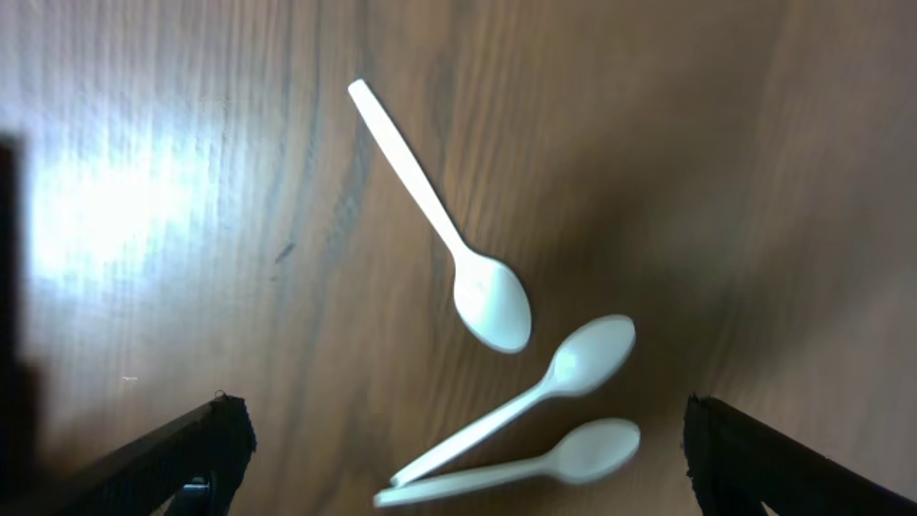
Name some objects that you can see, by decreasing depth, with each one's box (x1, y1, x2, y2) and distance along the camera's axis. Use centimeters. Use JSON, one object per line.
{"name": "white plastic spoon", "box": [374, 419, 640, 507], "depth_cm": 29.2}
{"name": "white plastic spoon", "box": [391, 315, 635, 486], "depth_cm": 28.0}
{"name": "white plastic spoon", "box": [348, 80, 532, 353], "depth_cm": 26.1}

